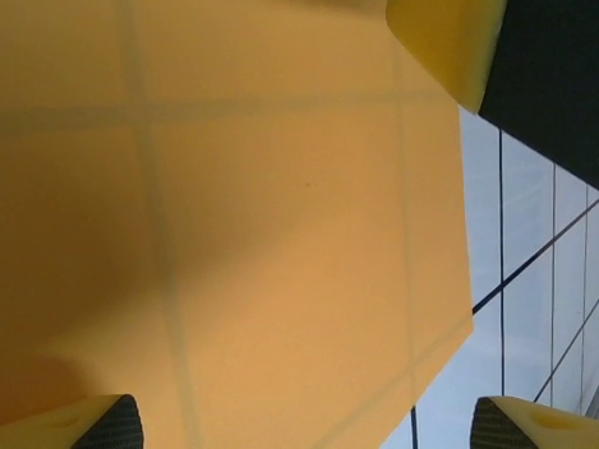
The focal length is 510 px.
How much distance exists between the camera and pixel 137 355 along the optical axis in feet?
0.335

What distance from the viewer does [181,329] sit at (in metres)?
0.110

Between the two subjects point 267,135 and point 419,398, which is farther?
point 419,398

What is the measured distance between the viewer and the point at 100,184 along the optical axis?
9.4cm

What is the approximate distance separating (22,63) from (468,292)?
0.662 feet

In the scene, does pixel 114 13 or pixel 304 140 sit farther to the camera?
pixel 304 140

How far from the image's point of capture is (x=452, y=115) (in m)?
0.207

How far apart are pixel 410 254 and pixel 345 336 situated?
0.046m

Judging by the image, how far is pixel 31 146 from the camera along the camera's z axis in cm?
8.4

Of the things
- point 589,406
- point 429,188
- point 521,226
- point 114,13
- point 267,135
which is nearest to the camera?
point 114,13

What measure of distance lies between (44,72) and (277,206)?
6.3cm

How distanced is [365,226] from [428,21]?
0.069 metres

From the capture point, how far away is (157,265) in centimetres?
10.5

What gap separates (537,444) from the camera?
0.070m

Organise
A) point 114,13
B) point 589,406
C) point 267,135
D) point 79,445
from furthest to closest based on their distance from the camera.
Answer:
point 589,406 → point 267,135 → point 114,13 → point 79,445

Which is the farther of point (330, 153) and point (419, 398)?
point (419, 398)

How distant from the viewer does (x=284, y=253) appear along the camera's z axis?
0.134m

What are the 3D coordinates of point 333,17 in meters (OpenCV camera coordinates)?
(0.010, -0.059, 0.144)

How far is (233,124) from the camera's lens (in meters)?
0.118

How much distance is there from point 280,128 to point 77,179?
0.055 meters

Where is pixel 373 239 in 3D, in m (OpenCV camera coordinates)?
(0.025, 0.005, 0.167)

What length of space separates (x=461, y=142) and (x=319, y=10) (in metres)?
0.102

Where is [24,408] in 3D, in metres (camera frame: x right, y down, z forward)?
(-0.048, 0.032, 0.086)
